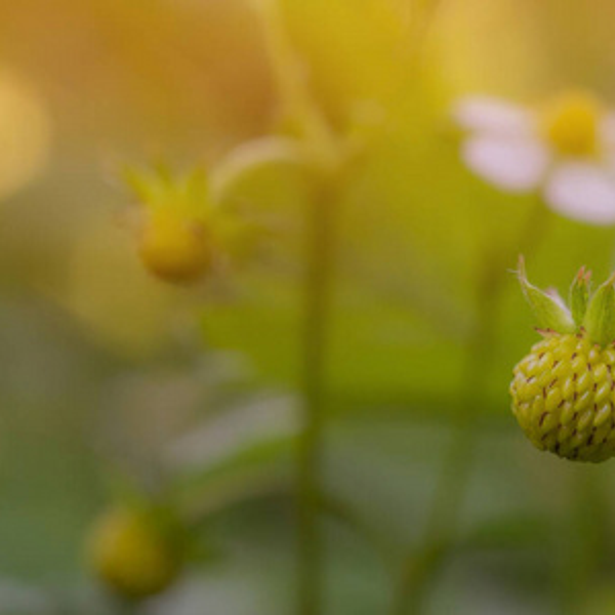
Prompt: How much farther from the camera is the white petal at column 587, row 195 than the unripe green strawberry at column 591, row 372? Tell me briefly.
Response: Just about 4.4 centimetres.

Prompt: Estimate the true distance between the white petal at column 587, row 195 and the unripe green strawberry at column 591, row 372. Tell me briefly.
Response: Close to 4.6 centimetres.

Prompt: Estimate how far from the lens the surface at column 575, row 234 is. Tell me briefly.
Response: Around 18.2 centimetres.

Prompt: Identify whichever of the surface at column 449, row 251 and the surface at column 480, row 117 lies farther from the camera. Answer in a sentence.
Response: The farther one is the surface at column 449, row 251.

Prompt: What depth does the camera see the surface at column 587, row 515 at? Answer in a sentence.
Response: The surface at column 587, row 515 sits about 17.7 centimetres away.

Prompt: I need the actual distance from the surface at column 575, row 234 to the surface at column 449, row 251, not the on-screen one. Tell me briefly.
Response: Just about 1.4 centimetres.

